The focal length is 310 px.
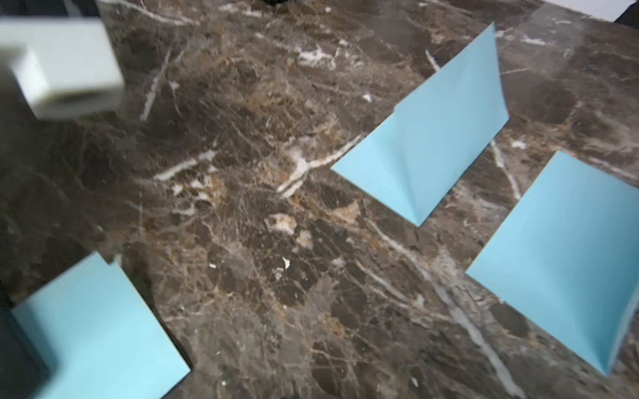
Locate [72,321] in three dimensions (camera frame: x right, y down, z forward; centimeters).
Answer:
(-9.7, 4.5, 10.9)

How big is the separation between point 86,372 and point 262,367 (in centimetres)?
6.7

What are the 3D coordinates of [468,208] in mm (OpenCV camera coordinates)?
(81, 6, 185)

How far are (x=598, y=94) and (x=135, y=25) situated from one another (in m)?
0.378

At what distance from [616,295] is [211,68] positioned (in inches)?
10.90

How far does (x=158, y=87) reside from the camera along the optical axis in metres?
0.230

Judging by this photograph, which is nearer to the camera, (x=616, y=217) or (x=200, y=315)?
(x=200, y=315)

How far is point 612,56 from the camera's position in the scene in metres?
0.304

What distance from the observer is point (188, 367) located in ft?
0.378

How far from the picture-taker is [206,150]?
193 millimetres

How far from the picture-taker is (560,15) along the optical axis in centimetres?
34.7

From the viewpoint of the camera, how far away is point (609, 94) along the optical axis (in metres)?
0.267

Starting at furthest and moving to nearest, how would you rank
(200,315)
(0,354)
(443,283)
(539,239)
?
(539,239) → (443,283) → (200,315) → (0,354)

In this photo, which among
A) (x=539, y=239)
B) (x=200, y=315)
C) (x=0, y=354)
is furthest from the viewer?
(x=539, y=239)

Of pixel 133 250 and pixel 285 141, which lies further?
pixel 285 141

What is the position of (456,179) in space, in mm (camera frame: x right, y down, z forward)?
(78, -9, 194)

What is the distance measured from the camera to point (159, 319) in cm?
12.6

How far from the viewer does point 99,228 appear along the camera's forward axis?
0.151m

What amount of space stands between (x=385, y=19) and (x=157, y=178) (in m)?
0.255

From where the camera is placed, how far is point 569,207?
0.192m

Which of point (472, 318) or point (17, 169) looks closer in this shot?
point (472, 318)

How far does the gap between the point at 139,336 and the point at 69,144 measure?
0.139 meters

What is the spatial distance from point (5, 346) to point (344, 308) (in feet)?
0.408
